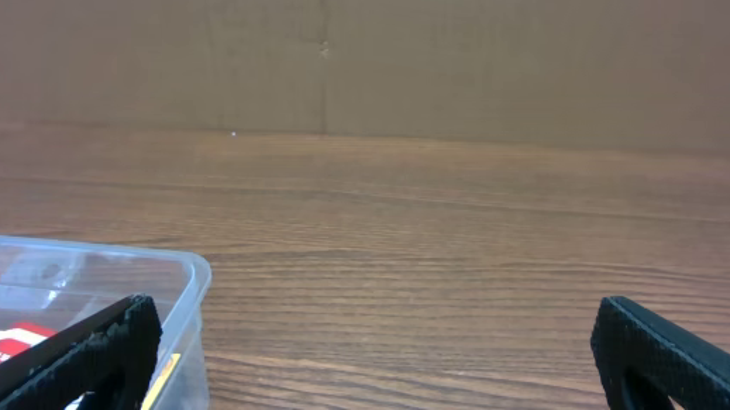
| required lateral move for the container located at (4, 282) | left |
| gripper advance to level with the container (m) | 0.141 |
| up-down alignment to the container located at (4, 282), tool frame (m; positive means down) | 0.111 |
